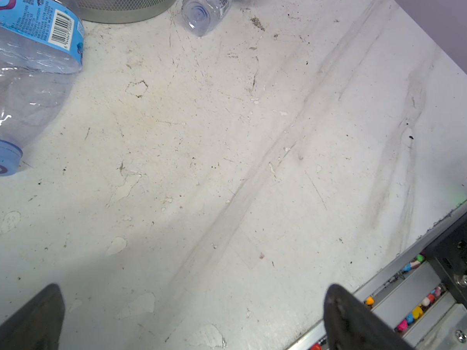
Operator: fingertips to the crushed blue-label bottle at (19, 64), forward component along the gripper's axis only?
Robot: 17 centimetres
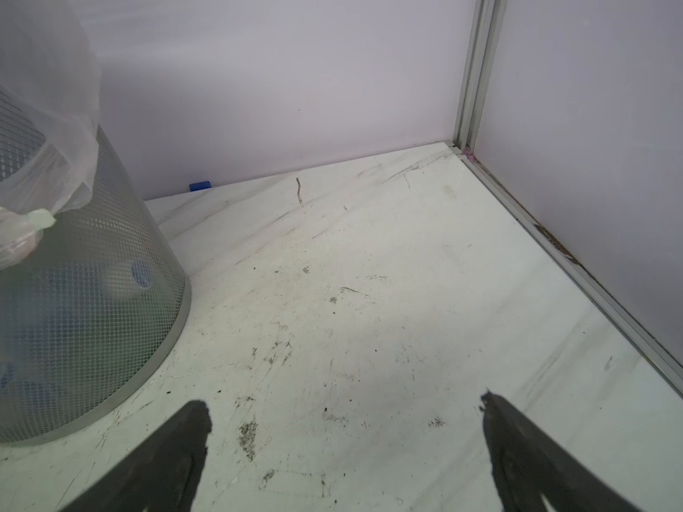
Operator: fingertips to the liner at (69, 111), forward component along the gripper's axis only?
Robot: 13 centimetres
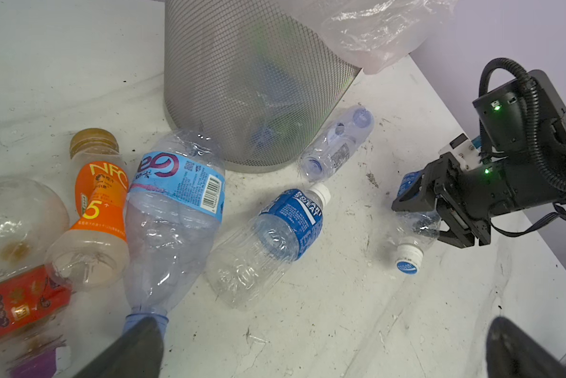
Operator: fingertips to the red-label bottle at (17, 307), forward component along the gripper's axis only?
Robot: 9 centimetres
